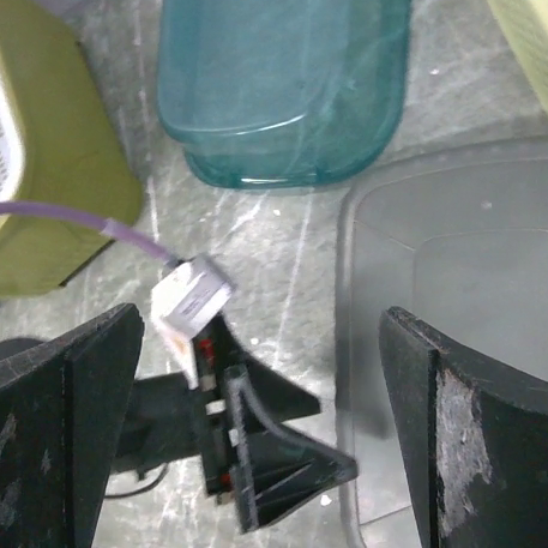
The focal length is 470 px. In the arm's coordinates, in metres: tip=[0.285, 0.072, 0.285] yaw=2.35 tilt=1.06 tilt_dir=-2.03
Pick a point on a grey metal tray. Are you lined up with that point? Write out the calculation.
Grey metal tray: pixel (515, 242)
Where the gripper would land if lowered straight down: (425, 303)
Offset right in the image ≈ 0.060 m
Offset up in the image ≈ 0.041 m
Image right, in the arm's axes = (cos(yaw), sin(yaw)) = (cos(2.35), sin(2.35)) = (-0.703, 0.711)
Image up, in the arm's axes = (-sin(yaw), cos(yaw)) = (-0.711, -0.703)
Move = offset right × image right + offset up × image up = 0.060 × (-0.703, 0.711) + 0.041 × (-0.711, -0.703) = (-0.071, 0.014) m
Goal = tip + move = (0.285, 0.072) + (-0.071, 0.014) = (0.214, 0.086) m
Length of the move = √((-0.071)² + 0.014²) = 0.072 m
Lined up (within 0.02 m)? 0.072 ≥ 0.02, so no
